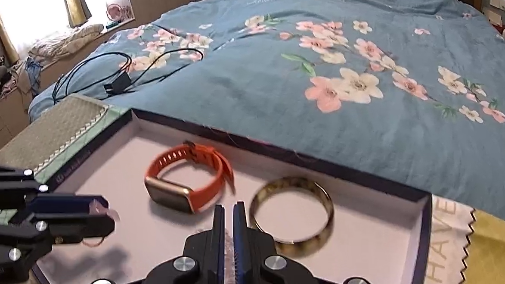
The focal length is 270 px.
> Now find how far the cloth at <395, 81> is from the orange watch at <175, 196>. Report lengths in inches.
18.1
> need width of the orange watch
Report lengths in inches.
2.6
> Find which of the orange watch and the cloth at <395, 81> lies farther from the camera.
cloth
